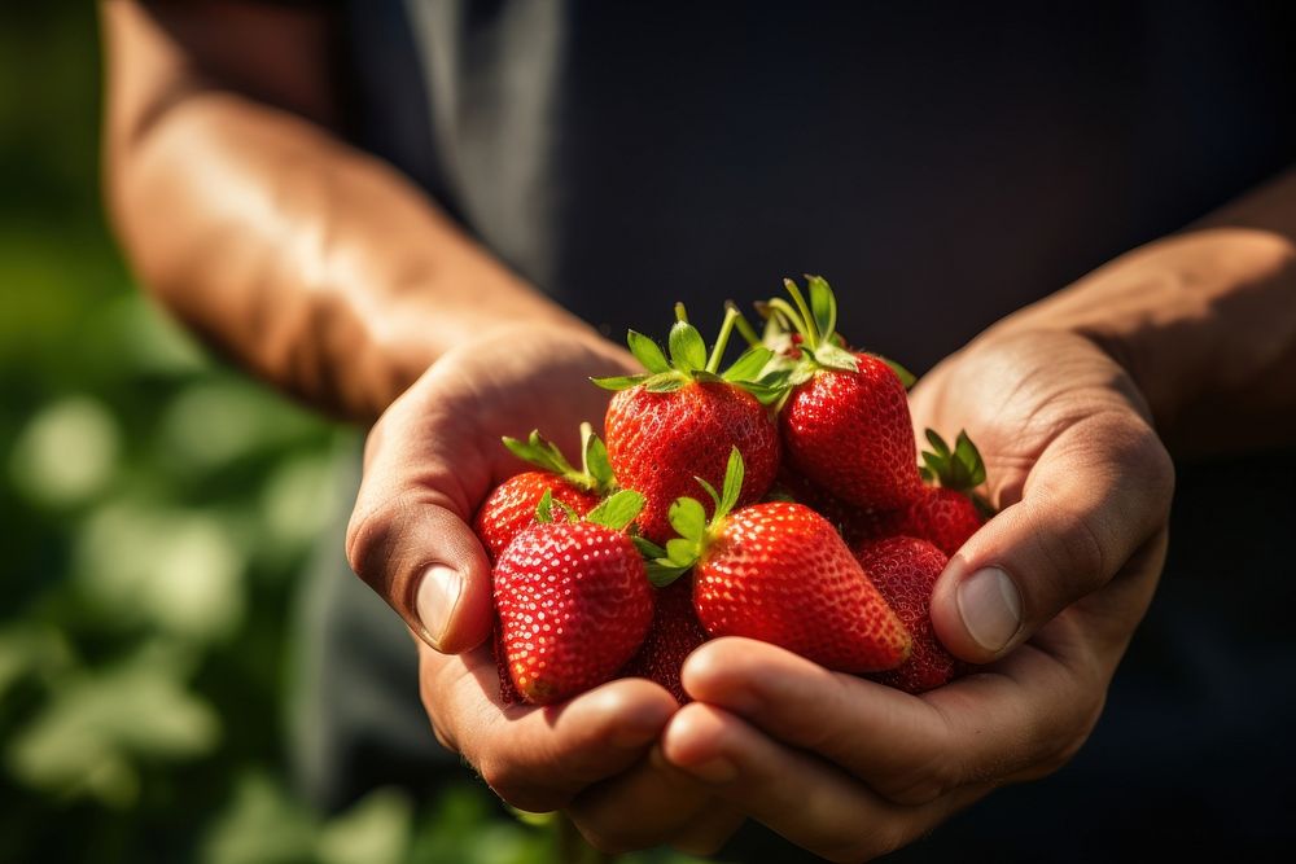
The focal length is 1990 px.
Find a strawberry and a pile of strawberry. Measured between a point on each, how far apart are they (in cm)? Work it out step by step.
Strawberry: pixel (782, 579), depth: about 38.9 cm
Pile of strawberry: pixel (731, 514), depth: about 41.1 cm
Offset across the image: about 1.5 cm
Depth offset = 41.1 - 38.9 = 2.2 cm
Distance = sqrt(offset across the image^2 + depth offset^2) = sqrt(1.5^2 + 2.2^2) = 2.7 cm
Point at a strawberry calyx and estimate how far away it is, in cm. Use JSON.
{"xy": [699, 363], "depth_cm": 42.2}
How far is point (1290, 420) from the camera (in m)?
0.510
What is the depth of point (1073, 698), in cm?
41.3
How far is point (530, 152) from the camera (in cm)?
54.2
